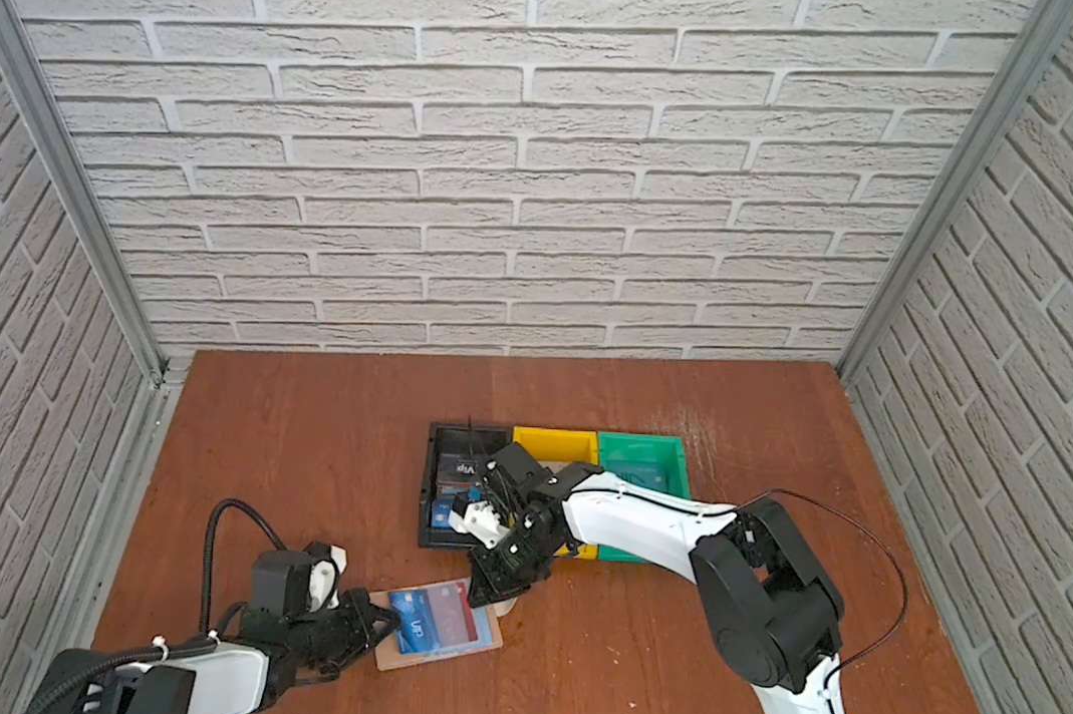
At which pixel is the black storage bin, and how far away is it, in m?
(454, 453), 1.096 m
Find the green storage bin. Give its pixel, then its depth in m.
(652, 459), 1.186 m
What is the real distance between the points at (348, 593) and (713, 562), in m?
0.43
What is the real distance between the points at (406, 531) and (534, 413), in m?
0.31
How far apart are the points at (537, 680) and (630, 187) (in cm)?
69.2
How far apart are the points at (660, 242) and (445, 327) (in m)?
0.37
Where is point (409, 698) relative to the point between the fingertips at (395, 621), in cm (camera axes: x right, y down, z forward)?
1.9, 8.5, -3.5
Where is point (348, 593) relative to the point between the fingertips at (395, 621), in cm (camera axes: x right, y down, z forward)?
-4.5, -5.4, -8.9
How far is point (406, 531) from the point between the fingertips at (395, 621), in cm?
14.8
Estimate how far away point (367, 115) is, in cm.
95.3
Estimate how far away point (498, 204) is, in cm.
105.9
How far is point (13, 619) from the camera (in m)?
0.89
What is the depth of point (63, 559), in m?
1.00
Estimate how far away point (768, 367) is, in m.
1.27
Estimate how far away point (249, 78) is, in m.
0.91
